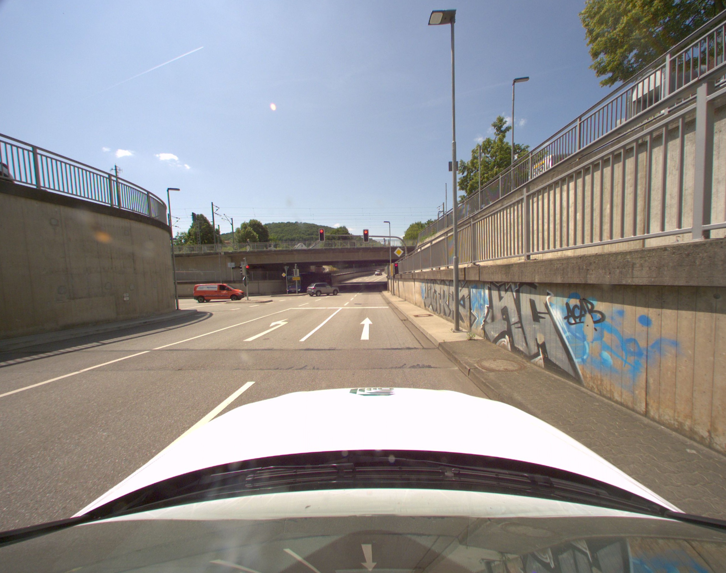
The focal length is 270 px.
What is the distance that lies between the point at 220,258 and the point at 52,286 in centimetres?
3375

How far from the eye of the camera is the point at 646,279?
2.46 meters

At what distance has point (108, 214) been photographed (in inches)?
412

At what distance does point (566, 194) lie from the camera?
366 cm

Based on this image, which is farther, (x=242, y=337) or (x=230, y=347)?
(x=242, y=337)

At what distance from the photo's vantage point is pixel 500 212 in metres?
5.54

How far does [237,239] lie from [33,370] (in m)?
70.8

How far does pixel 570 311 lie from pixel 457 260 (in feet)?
16.4

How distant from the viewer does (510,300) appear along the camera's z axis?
203 inches

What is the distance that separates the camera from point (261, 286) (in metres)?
40.6

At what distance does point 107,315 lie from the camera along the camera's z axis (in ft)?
34.1

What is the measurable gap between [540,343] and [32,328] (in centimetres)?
1313

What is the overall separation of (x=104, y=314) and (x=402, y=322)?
37.1ft

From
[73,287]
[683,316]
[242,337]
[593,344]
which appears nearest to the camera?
[683,316]

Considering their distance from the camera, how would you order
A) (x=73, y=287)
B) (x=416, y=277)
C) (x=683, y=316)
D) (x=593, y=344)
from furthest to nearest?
(x=416, y=277)
(x=73, y=287)
(x=593, y=344)
(x=683, y=316)

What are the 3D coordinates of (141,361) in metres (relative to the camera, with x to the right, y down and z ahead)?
(-4.60, 1.53, 5.51)

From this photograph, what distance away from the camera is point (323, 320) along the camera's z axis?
11410mm

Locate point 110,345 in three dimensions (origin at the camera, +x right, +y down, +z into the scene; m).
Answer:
(-6.72, 1.57, 7.08)

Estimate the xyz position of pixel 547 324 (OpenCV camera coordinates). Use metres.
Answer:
(2.67, 0.58, 4.06)

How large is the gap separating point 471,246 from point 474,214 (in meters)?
0.83

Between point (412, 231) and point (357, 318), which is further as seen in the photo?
point (412, 231)

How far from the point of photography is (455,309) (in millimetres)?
7394
